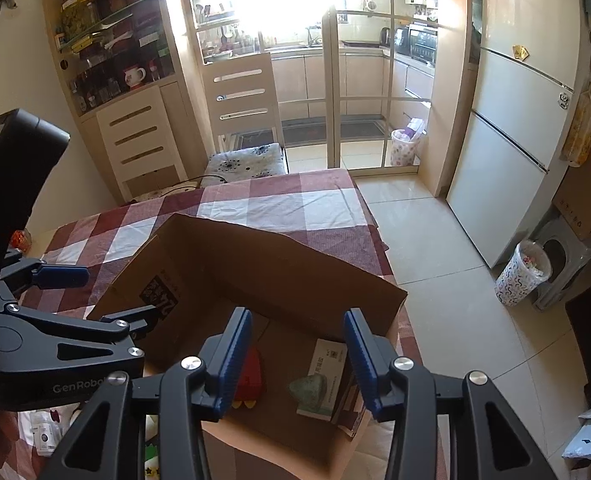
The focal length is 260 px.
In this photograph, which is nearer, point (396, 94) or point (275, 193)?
point (275, 193)

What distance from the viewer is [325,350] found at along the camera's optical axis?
0.920ft

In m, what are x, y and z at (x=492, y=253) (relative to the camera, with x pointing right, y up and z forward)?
(1.078, -0.068, 1.122)

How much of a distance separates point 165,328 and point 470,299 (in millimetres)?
1343

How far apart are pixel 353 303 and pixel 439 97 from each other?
1.591 metres

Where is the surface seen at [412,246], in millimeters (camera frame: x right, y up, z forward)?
(651, -37, 1338)

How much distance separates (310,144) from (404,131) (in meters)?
0.757

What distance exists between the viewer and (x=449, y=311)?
1062 millimetres

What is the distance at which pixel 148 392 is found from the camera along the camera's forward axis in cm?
6.3

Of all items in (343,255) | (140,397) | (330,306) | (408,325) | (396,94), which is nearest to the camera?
(140,397)

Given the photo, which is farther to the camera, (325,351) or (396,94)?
(396,94)

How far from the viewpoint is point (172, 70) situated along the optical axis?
34.69 inches

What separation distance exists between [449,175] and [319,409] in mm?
1668

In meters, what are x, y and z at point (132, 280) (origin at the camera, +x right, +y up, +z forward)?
(-0.161, -0.039, 0.216)

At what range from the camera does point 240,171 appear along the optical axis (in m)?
1.147

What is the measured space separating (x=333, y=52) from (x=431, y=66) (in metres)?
0.727

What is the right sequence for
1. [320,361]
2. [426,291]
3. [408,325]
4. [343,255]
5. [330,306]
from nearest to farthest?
[330,306]
[320,361]
[408,325]
[343,255]
[426,291]

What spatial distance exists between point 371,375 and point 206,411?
5.3cm

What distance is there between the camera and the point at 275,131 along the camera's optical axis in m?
1.273

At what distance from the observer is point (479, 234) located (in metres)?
1.218

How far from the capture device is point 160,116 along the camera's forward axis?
3.217 feet

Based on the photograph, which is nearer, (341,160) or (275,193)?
(275,193)

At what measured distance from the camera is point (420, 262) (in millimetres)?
1264
